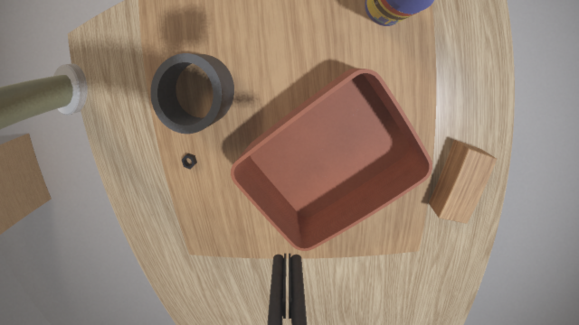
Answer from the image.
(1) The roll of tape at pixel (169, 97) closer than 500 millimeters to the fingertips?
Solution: Yes
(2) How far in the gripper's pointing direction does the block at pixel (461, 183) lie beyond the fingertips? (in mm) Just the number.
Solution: 182
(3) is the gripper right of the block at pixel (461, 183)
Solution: No
